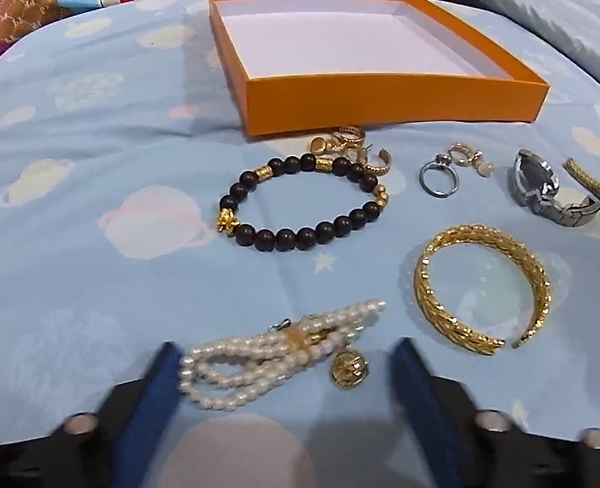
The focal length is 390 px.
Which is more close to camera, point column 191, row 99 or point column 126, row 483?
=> point column 126, row 483
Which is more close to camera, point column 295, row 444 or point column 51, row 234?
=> point column 295, row 444
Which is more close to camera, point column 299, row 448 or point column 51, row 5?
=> point column 299, row 448
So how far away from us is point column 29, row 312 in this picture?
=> 12.2 cm
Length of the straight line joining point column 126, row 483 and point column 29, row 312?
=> 9.3 cm
